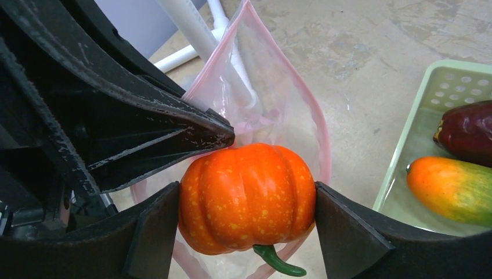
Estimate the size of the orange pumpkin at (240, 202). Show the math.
Physical size ~ 6.9 cm
Endpoints: (180, 200), (314, 206)
Size in the image = sqrt((314 - 180)**2 + (206 - 200)**2) = 134 px
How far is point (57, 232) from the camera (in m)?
0.11
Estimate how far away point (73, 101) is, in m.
0.10
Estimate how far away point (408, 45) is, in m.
0.38
